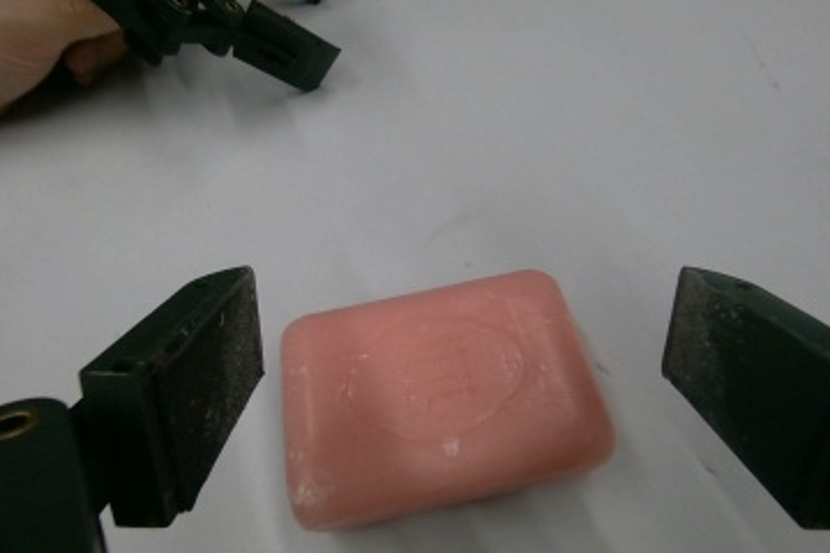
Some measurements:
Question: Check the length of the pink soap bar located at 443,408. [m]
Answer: About 0.074 m.

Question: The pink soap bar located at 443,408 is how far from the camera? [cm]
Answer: About 11.8 cm.

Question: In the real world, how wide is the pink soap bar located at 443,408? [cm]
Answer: About 5.2 cm.

